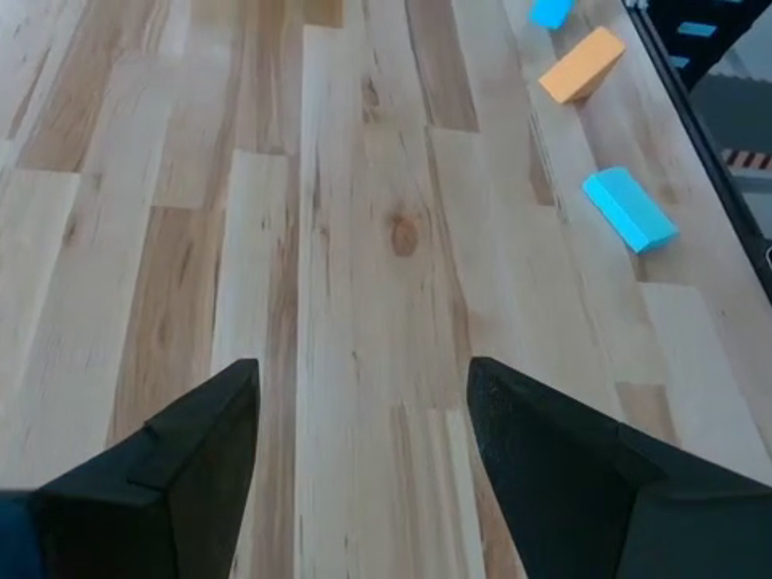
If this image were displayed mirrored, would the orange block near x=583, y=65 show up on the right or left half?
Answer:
Left
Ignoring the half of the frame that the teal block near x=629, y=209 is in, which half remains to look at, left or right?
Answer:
Left
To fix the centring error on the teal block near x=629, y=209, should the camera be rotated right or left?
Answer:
Right
